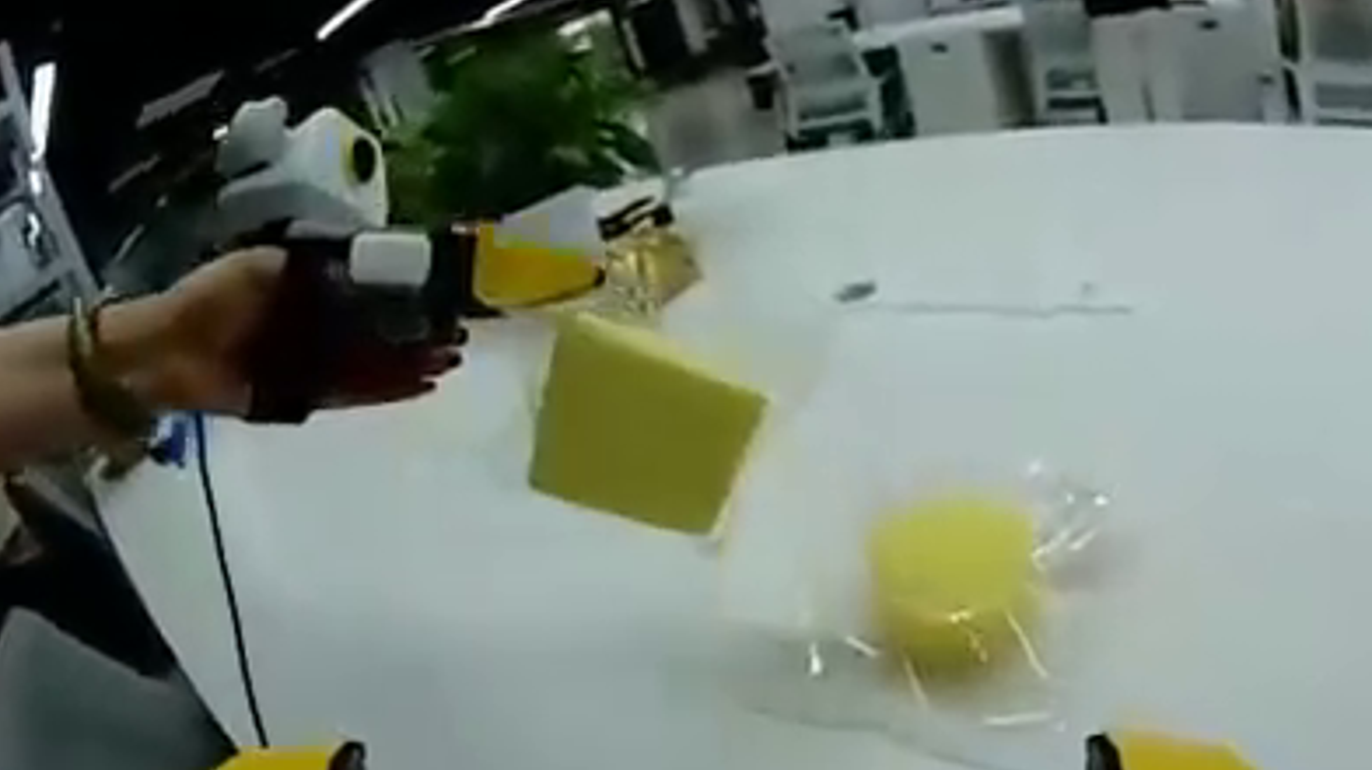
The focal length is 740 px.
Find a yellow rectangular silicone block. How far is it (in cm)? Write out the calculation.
Position in the image: (642, 428)
Endpoints: (543, 397), (745, 453)
Size in pixels = sqrt((745 - 543)^2 + (453 - 397)^2) = 210 px
Actual size ≈ 8.2 cm
Distance from the camera = focal length * actual size / size in pixels = 740 * 8.2 / 210 = 28.9 cm
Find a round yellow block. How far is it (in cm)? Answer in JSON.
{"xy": [946, 558], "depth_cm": 30.7}
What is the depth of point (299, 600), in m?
0.514
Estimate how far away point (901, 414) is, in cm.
48.1
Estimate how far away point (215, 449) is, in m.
0.962
